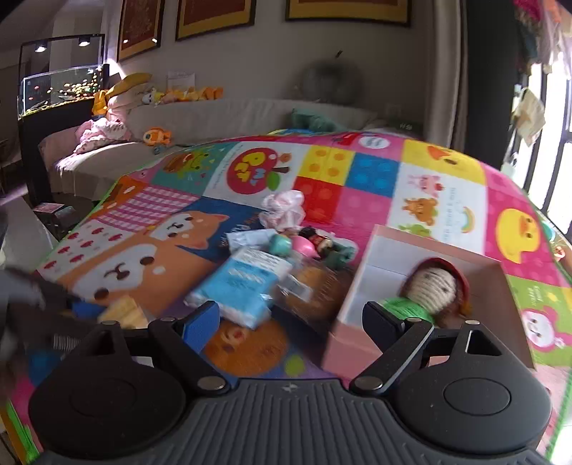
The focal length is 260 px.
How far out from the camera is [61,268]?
0.314 meters

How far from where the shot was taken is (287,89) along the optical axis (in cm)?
131.0

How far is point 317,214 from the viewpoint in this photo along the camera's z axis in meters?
0.497

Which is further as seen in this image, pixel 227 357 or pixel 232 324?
pixel 232 324

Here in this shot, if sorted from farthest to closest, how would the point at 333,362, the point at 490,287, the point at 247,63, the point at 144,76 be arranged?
1. the point at 144,76
2. the point at 247,63
3. the point at 490,287
4. the point at 333,362

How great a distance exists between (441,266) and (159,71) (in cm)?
226.1

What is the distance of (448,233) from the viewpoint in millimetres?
425

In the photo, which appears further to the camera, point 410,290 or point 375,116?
point 375,116

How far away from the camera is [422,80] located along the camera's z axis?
102.0cm

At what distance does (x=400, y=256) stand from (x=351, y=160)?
26.2cm

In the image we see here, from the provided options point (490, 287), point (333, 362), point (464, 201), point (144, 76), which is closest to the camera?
point (333, 362)

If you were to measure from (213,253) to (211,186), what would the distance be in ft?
0.831

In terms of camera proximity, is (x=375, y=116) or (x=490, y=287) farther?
(x=375, y=116)

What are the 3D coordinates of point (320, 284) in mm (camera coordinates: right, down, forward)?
(32, 44, 270)

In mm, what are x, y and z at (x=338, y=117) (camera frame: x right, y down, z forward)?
(215, -552, 1083)

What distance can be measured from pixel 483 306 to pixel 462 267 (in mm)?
64

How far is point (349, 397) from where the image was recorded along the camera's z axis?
52 millimetres

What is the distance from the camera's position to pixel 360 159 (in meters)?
0.521

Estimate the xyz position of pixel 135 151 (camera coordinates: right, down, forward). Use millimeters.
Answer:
(-912, -531, 1325)

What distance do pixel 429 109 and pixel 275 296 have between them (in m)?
0.843

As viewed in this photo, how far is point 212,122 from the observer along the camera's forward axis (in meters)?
1.355

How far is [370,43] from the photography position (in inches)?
40.62

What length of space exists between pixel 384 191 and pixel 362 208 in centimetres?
5.8
